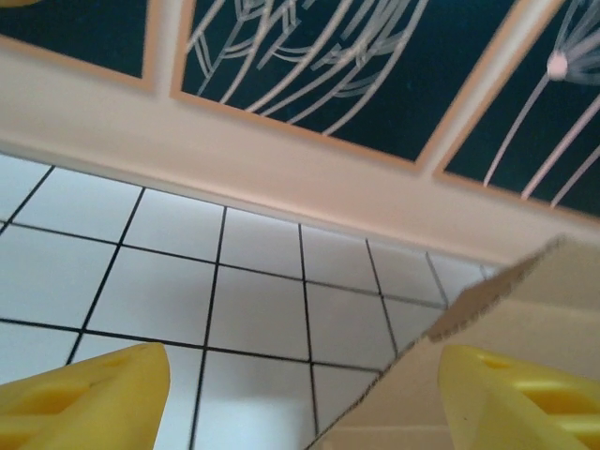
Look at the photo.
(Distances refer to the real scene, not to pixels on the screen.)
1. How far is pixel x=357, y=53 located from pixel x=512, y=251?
approx. 428 mm
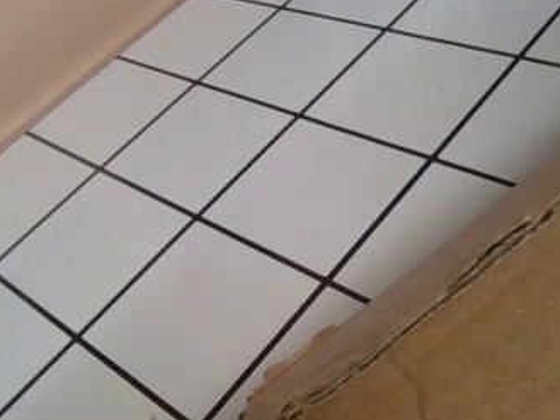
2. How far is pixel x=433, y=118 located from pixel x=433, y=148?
approx. 27 mm
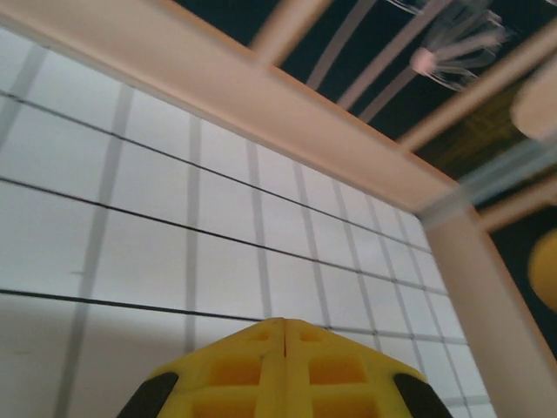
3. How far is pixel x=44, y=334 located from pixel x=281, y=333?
approx. 268 mm
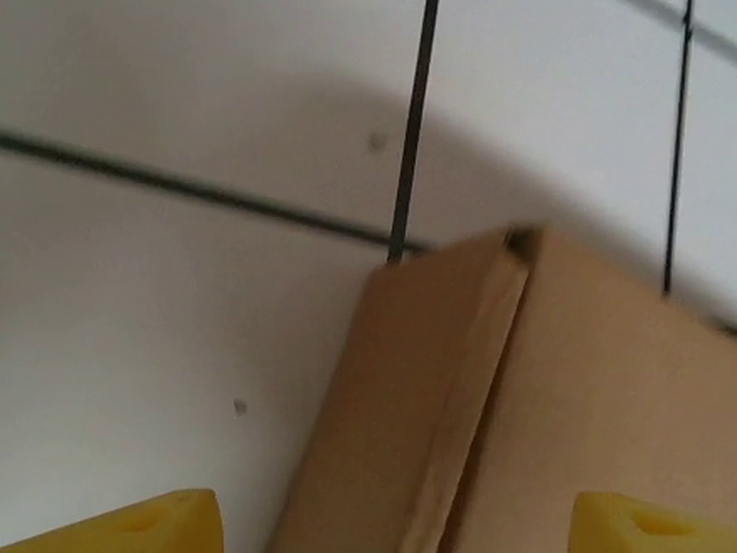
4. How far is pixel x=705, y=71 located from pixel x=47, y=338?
approx. 221 mm
